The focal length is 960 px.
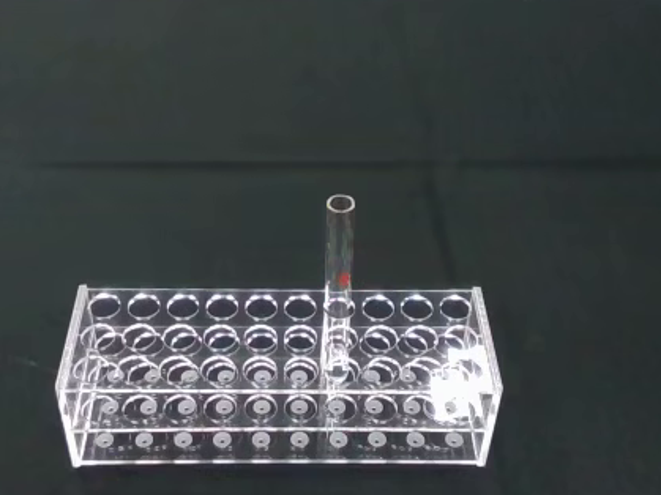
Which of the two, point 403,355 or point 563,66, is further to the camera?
point 563,66

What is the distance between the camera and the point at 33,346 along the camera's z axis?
2.114 ft

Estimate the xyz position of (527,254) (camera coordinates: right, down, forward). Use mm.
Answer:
(148, 5, 732)

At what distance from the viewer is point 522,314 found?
2.249 feet

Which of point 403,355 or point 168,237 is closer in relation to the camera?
point 403,355

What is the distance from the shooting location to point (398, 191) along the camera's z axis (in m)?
0.779

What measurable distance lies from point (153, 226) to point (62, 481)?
0.227m

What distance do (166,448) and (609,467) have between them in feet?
0.878

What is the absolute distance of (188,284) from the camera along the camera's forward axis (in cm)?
69.2

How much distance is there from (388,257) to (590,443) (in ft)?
0.647

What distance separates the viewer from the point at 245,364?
0.582m

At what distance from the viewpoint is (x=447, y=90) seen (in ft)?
2.912

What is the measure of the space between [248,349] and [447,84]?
0.409m

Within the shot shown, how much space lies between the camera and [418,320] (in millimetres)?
596

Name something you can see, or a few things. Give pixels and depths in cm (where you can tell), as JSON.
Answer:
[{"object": "test tube", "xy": [341, 282], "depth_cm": 56.7}, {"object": "clear plastic rack", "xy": [278, 379]}]

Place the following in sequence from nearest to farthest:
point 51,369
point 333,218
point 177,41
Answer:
point 333,218
point 51,369
point 177,41

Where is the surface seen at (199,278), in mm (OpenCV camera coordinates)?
(-95, 22, 696)

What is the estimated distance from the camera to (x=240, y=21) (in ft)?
3.166
